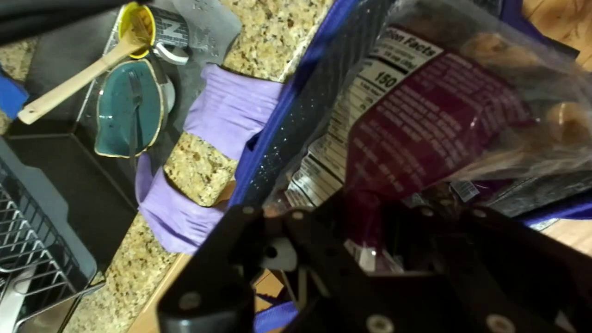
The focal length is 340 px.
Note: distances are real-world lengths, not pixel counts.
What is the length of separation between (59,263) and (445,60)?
0.688 metres

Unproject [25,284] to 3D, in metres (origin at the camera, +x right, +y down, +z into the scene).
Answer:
(-0.430, 0.185, 0.535)

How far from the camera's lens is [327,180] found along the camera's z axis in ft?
0.535

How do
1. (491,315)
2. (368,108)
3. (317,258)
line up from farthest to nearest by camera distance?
(368,108)
(317,258)
(491,315)

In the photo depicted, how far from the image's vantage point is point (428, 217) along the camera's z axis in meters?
0.125

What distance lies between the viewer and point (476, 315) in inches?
2.84

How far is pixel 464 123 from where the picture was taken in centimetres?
13.6

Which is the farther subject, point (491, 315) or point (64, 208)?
point (64, 208)

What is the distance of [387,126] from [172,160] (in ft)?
1.375

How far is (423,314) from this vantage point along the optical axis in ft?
0.272

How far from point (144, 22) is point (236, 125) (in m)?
0.328

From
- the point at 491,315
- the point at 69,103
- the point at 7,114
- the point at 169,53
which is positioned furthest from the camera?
the point at 69,103

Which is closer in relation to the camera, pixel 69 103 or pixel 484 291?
pixel 484 291

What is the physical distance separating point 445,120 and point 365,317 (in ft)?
0.315

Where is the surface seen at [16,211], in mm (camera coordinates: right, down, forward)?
(-514, 80, 620)

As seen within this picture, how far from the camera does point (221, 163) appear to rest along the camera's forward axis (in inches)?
18.30

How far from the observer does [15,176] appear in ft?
2.132

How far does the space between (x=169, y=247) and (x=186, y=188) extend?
0.103 meters

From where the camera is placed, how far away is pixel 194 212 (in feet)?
1.632

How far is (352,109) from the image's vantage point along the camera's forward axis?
0.159m

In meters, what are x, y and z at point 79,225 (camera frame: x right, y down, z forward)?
(-0.400, 0.107, 0.621)

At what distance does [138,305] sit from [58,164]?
0.372 meters
